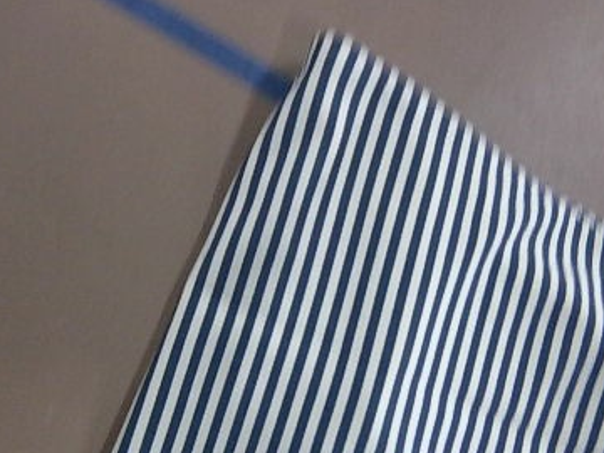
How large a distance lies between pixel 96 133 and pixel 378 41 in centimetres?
10.8

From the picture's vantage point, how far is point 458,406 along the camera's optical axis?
0.268 meters

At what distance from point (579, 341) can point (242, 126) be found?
0.141m

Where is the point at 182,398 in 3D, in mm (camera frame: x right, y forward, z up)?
(-37, 240, -53)

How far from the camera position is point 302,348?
25.2 cm

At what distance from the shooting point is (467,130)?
0.928 feet

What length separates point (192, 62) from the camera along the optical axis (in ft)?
0.883

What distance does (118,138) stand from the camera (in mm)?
257

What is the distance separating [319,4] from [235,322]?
121 millimetres

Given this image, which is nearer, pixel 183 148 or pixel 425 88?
pixel 183 148

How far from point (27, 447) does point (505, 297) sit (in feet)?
0.543

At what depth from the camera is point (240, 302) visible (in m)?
0.251

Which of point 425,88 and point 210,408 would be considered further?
point 425,88

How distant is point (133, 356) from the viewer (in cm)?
24.1

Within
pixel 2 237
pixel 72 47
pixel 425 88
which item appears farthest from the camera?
pixel 425 88

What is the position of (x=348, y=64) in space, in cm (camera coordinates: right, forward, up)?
(1.6, 27.8, 5.7)

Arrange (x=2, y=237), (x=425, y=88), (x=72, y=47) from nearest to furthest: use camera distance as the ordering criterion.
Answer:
1. (x=2, y=237)
2. (x=72, y=47)
3. (x=425, y=88)

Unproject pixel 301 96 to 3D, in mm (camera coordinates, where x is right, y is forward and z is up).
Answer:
(0, 272, 45)

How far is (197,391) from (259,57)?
11.7 cm

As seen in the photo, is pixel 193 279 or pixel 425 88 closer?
pixel 193 279

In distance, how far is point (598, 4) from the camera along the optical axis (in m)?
0.316

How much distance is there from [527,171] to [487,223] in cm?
2.9

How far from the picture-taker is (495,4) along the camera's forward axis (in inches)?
11.98
